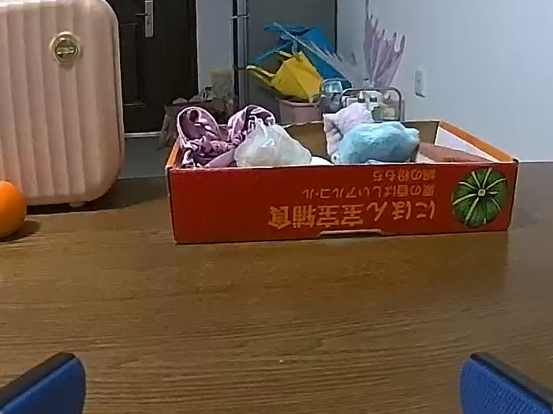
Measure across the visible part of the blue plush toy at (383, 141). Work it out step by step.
Actual size ≈ 9.1 cm
Endpoints: (335, 143), (419, 141)
Apparent size = sqrt((419 - 335)^2 + (143 - 141)^2) = 84 px
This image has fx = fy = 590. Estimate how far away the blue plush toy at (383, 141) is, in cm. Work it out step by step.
Distance from the camera = focal length * actual size / apparent size = 590 * 9.1 / 84 = 63.9 cm
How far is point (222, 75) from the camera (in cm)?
481.8
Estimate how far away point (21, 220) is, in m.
0.567
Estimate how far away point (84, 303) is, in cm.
42.7
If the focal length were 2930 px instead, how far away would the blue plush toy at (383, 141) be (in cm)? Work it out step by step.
Distance from the camera = focal length * actual size / apparent size = 2930 * 9.1 / 84 = 317.4 cm
